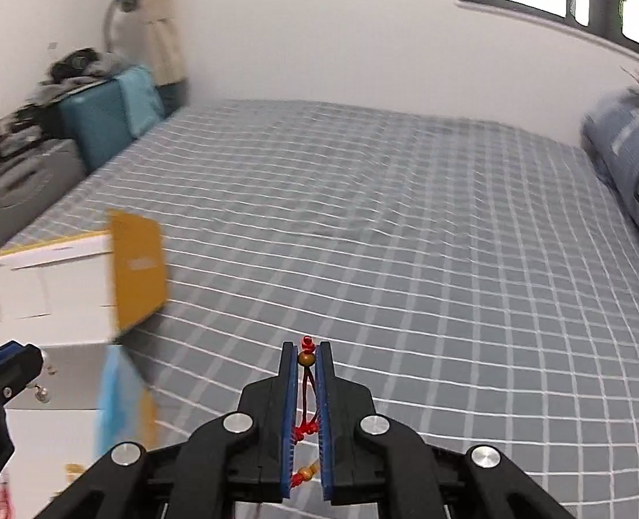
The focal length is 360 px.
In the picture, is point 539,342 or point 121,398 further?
point 539,342

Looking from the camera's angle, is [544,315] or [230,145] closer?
[544,315]

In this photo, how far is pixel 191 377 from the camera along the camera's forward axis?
387mm

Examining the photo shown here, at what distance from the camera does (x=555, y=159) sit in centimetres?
84.1

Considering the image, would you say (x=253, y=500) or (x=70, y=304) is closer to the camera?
(x=253, y=500)

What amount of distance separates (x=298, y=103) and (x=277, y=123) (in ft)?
0.495

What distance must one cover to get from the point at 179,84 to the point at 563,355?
4.723 ft

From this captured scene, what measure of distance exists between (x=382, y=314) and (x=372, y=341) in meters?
0.051

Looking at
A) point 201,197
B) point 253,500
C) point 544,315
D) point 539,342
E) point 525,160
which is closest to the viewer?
point 253,500

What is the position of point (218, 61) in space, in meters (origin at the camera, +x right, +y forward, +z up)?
(-0.361, 1.119, 0.721)

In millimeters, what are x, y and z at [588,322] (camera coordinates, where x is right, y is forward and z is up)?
(431, 446, -97)

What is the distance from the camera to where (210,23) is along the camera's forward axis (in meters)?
1.028

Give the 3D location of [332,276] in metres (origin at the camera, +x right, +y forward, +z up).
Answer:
(0.020, 0.547, -0.025)

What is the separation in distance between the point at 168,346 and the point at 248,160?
596mm

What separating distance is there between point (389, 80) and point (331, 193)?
20.67 inches

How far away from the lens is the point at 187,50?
1110 millimetres

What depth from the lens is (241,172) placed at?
84.7 cm

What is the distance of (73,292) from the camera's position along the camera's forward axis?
46.9 cm

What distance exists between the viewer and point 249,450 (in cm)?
7.2

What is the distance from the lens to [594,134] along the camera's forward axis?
791 mm

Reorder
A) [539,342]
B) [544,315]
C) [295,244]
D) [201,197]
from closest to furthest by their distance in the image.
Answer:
[539,342] < [544,315] < [295,244] < [201,197]

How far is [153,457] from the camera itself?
6.7 centimetres

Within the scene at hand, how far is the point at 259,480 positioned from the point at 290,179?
2.588 ft
